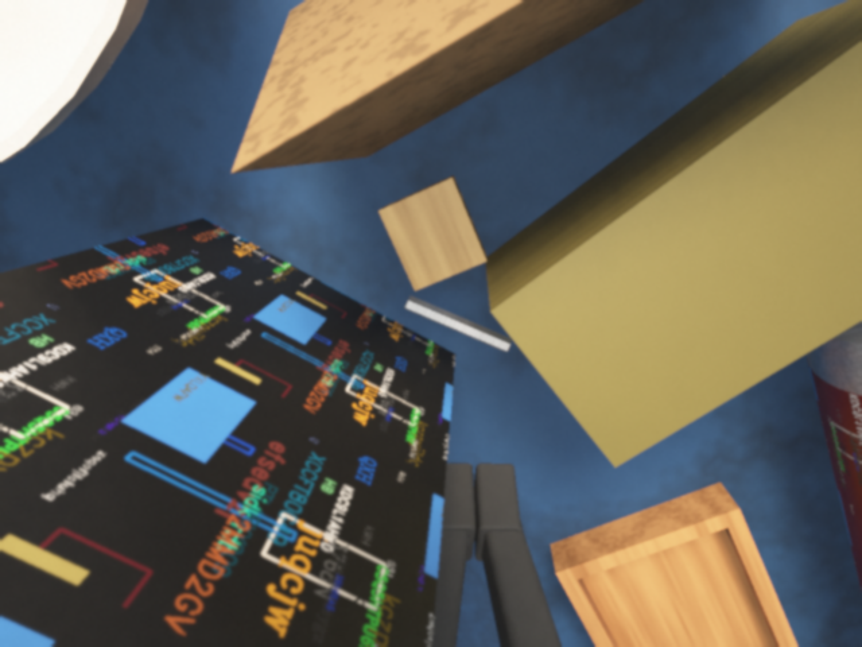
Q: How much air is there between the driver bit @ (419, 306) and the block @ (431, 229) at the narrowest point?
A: 0.5 cm
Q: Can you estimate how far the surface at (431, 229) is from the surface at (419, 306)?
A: 2.8 cm
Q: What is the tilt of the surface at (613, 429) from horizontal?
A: 0 degrees
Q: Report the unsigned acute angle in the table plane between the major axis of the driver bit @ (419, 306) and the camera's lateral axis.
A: 23 degrees
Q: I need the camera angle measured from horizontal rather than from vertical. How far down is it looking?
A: 71 degrees
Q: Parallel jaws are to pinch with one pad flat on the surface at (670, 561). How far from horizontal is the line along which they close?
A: 90 degrees
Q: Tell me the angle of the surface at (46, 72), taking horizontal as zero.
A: 43 degrees
